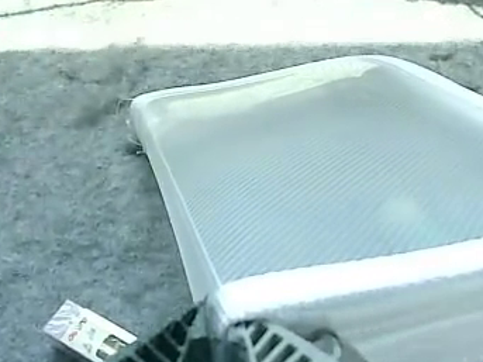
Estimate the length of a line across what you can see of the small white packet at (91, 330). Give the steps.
Physical span ≈ 1.7 cm
Opposite edges: (78, 354), (99, 316)
Span in the image = sqrt((99 - 78)^2 + (354 - 316)^2) = 43 px
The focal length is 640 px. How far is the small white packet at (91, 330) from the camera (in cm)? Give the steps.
Distance from the camera = focal length * physical span / span in the image = 640 * 1.7 / 43 = 25.3 cm
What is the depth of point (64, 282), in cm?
28.1
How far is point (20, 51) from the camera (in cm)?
37.0
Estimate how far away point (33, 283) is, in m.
0.282
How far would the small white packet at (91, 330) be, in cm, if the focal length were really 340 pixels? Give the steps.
Distance from the camera = focal length * physical span / span in the image = 340 * 1.7 / 43 = 13.4 cm
